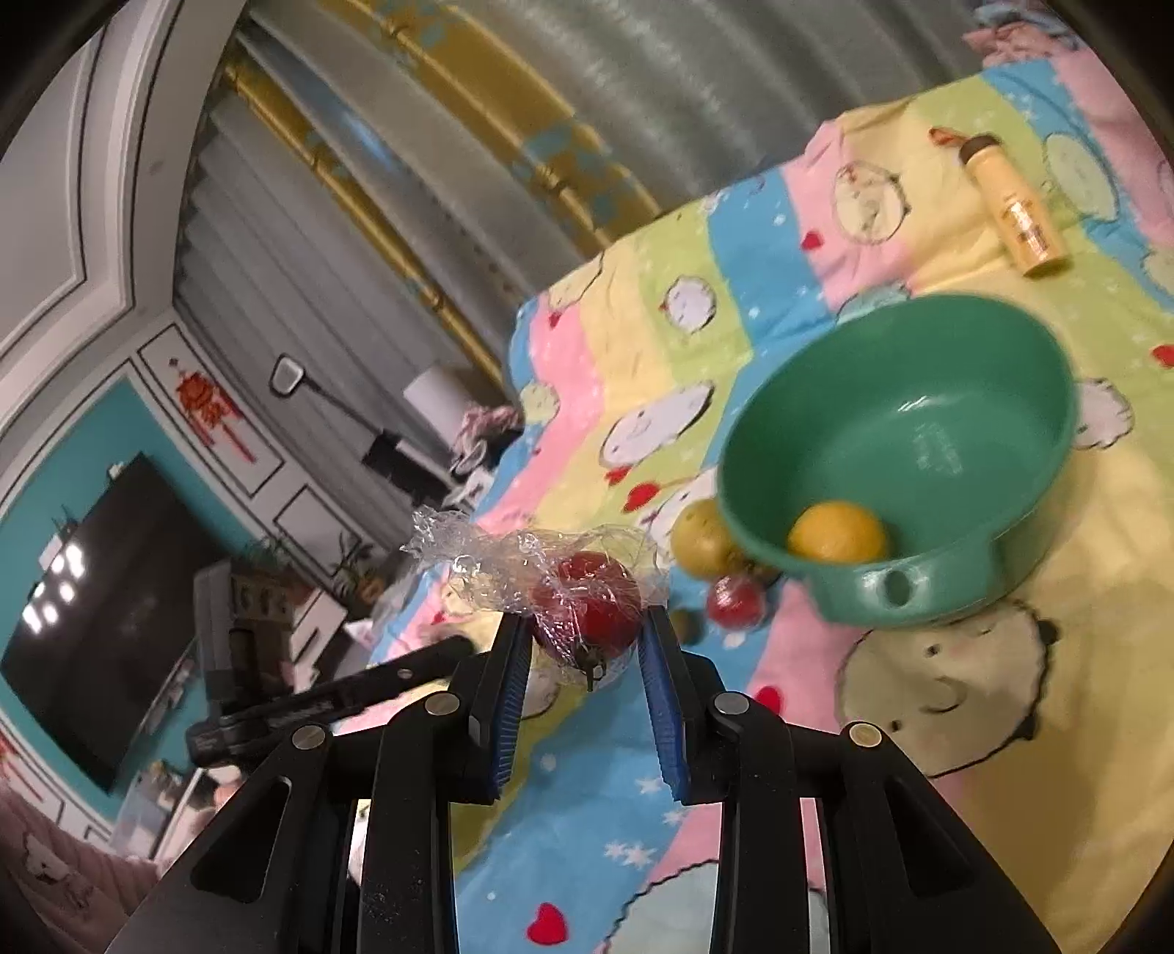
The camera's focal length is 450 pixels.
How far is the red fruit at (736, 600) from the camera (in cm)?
24.9
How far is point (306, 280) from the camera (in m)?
1.352
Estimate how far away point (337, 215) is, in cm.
113.5
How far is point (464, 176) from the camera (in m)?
0.934
